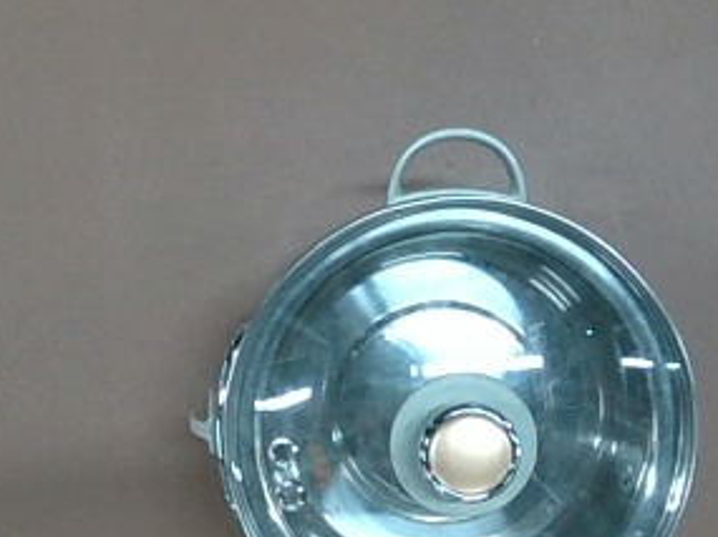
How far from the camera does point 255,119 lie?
62.6 centimetres

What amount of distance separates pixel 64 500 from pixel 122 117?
24.7cm

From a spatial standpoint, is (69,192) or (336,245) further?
(69,192)

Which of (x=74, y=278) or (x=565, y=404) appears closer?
(x=565, y=404)

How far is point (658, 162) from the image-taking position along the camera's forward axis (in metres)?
0.626

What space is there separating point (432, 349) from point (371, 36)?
0.200m

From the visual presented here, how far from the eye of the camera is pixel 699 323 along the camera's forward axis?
2.043 feet

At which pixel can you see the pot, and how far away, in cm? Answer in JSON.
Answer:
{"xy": [452, 450], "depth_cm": 44.3}

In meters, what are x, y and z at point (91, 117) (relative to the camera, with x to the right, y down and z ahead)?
(-0.168, -0.094, 0.625)

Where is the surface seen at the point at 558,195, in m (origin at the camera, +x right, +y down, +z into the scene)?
(0.126, -0.045, 0.625)

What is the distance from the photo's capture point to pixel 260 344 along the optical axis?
52.2 cm

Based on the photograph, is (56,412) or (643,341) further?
(56,412)

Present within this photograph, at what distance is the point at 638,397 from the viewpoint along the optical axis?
1.729 feet

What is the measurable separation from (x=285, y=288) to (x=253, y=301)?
0.366 feet

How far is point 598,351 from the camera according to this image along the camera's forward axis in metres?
0.543

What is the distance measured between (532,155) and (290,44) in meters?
0.167

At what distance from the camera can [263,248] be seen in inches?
24.51

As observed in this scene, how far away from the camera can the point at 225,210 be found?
2.045 feet
